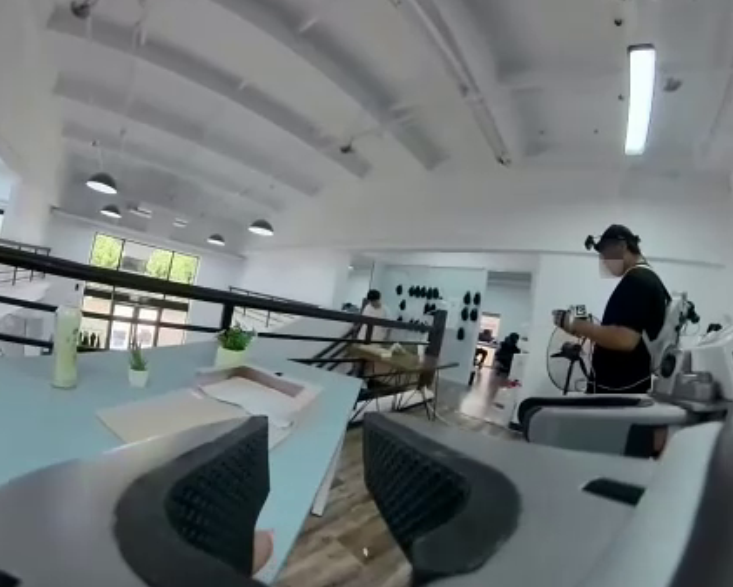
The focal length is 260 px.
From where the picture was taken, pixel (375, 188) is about 4.99 meters away.
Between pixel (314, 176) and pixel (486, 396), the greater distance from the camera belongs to pixel (314, 176).
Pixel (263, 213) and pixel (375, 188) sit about 3.56 meters from each other.
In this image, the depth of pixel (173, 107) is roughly 3.07 meters.
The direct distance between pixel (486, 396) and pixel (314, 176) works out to 5.61 meters.
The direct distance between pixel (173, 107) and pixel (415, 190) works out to 4.42 meters.
